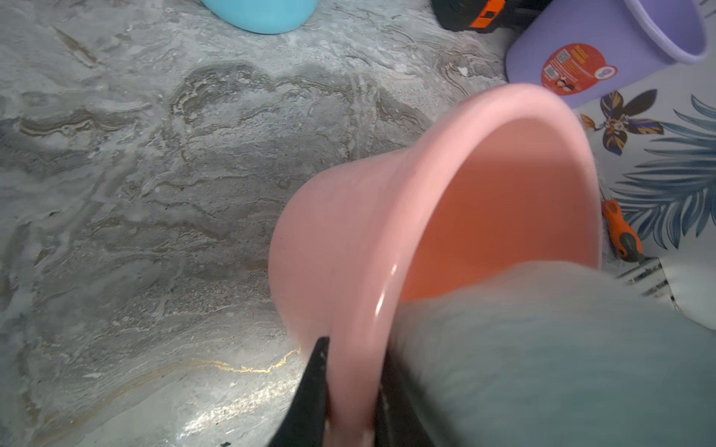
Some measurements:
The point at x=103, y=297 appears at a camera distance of 8.4in.
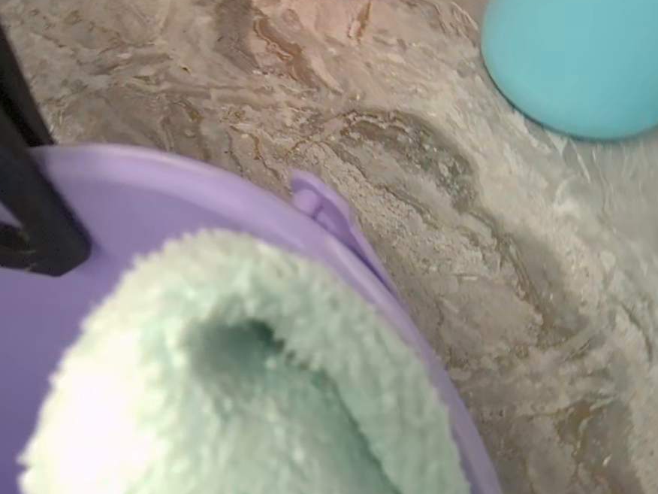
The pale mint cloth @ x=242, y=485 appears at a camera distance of 2.2in.
